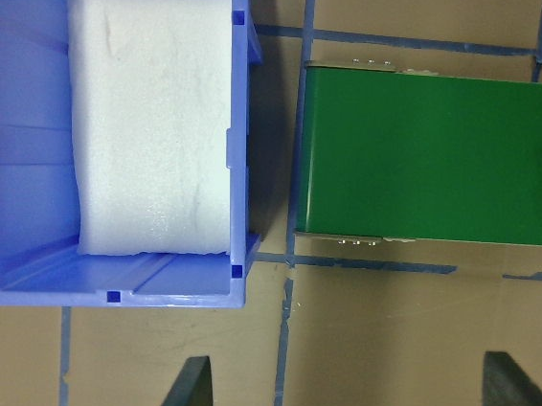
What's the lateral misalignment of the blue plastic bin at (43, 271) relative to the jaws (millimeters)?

Roughly 250 millimeters left for the blue plastic bin at (43, 271).

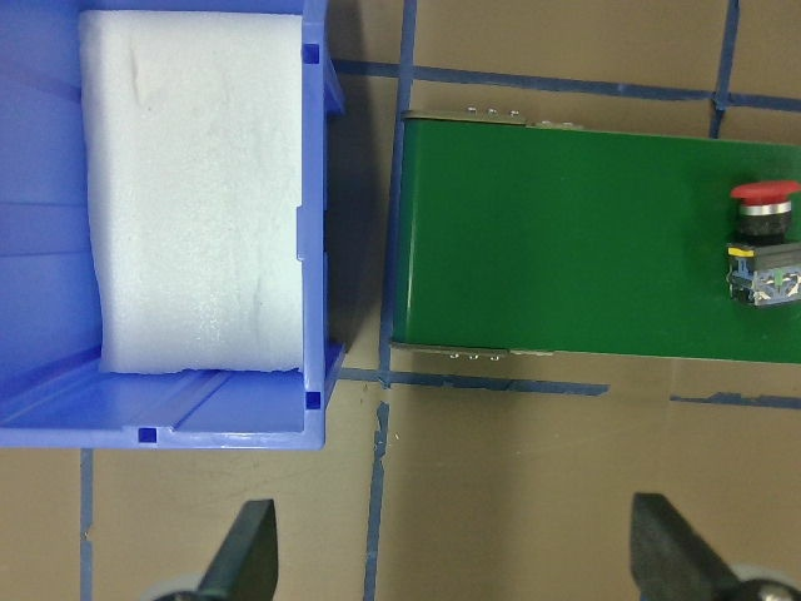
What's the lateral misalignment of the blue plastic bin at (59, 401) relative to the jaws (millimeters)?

Roughly 239 millimeters left for the blue plastic bin at (59, 401).

